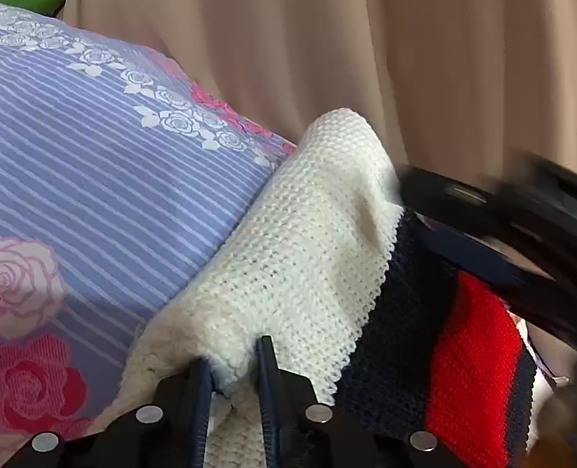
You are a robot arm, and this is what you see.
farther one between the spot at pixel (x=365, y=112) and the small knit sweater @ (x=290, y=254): the spot at pixel (x=365, y=112)
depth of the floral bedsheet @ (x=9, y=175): 4.3 in
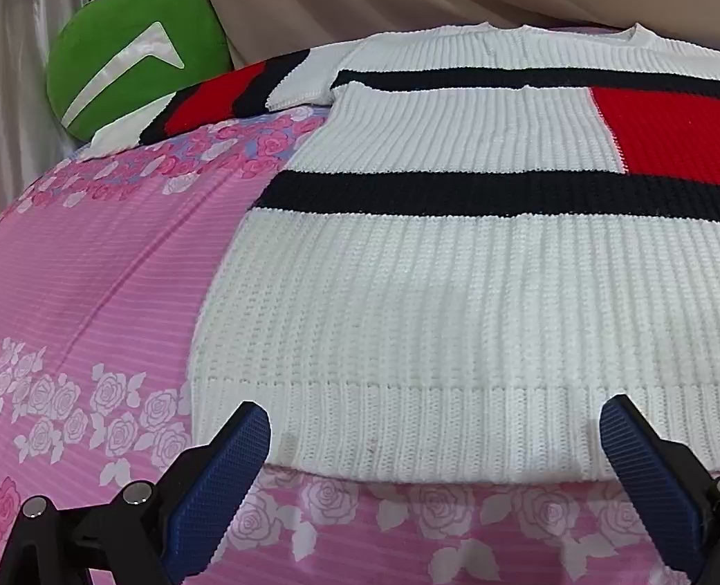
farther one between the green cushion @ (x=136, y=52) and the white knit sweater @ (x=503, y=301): the green cushion
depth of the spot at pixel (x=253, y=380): 6.4 in
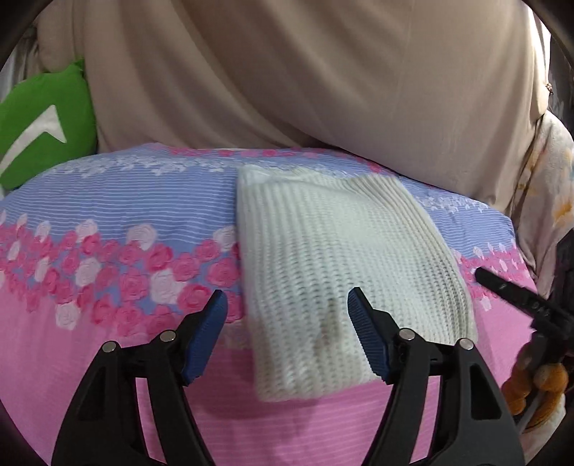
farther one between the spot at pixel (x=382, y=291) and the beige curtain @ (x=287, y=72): the beige curtain @ (x=287, y=72)
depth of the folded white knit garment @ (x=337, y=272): 5.9 in
